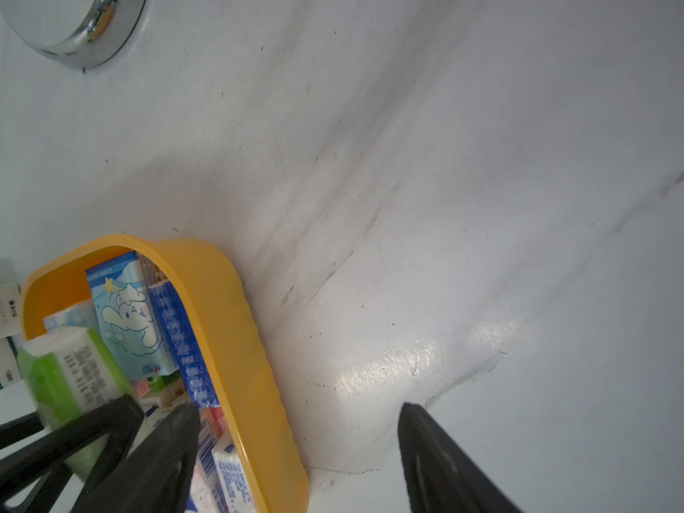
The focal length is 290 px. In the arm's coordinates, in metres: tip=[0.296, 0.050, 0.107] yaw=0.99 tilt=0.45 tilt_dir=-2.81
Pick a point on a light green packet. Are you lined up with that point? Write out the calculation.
Light green packet: at (75, 378)
Going straight down, the gripper lands at: (355, 315)
Error right in the picture ≈ -0.145 m
Error up in the picture ≈ -0.029 m
Picture right, in the arm's axes = (cos(yaw), sin(yaw)) = (cos(0.99), sin(0.99)) = (0.549, 0.836)
Picture up, in the arm's axes = (-sin(yaw), cos(yaw)) = (-0.836, 0.549)
Move = error right × picture right + error up × picture up = -0.145 × (0.549, 0.836) + (-0.029) × (-0.836, 0.549) = (-0.055, -0.137) m
Target = tip + move = (0.296, 0.050) + (-0.055, -0.137) = (0.241, -0.087) m
Length of the move = √((-0.055)² + (-0.137)²) = 0.148 m
Lined up (within 0.02 m)? 0.148 ≥ 0.02, so no
